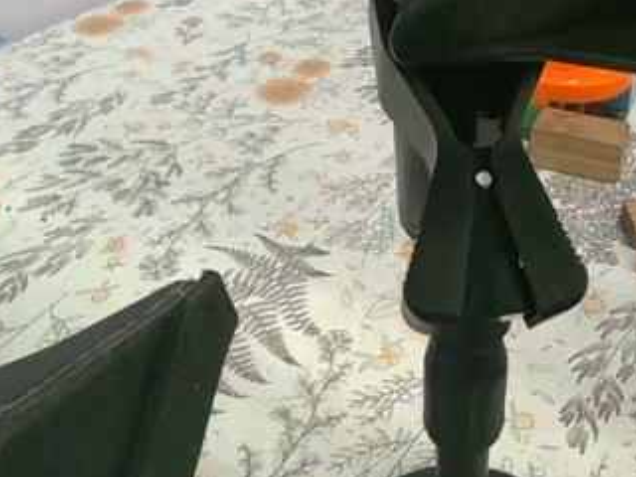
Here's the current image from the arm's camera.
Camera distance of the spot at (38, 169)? 0.590 meters.
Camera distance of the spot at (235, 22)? 0.746 meters.
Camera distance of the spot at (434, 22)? 0.149 meters.
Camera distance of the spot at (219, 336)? 0.156 meters.
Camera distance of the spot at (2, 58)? 0.714 meters.
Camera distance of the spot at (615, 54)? 0.156 meters.
